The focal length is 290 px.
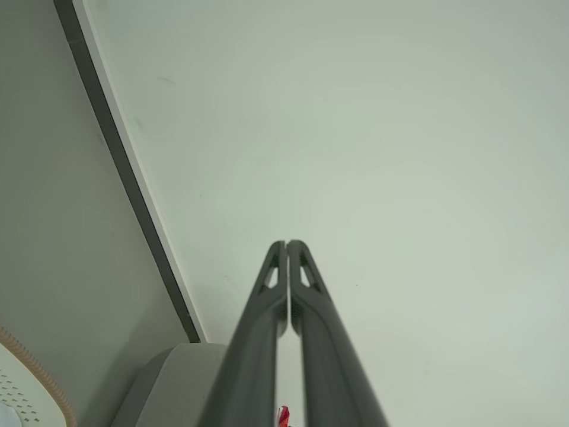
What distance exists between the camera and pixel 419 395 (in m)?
1.081

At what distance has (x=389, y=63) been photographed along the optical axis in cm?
60.1

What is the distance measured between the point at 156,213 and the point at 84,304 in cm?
28.7

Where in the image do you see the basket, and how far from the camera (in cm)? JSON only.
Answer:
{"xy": [2, 340], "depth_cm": 30.3}

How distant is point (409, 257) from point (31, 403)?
2.743ft

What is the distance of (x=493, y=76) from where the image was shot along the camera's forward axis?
594 mm

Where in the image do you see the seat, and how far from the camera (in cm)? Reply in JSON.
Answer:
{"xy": [168, 380], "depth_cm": 63.6}

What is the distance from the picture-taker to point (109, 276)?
2.238ft

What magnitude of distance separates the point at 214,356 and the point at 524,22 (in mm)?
971

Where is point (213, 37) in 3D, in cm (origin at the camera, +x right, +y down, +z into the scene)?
(-14.8, -36.4, 60.3)

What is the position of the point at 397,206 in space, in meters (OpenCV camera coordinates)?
(0.289, -0.017, 0.741)

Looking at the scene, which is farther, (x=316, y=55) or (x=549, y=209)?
(x=549, y=209)

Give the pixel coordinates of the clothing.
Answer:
(283,416)

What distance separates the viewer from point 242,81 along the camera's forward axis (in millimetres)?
636

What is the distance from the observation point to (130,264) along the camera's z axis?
76.2cm

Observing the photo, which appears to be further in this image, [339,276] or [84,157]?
[339,276]

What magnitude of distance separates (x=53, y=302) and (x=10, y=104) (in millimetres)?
364

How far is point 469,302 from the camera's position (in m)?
0.858

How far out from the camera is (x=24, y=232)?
0.485 metres

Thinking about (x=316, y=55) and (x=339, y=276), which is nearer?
(x=316, y=55)
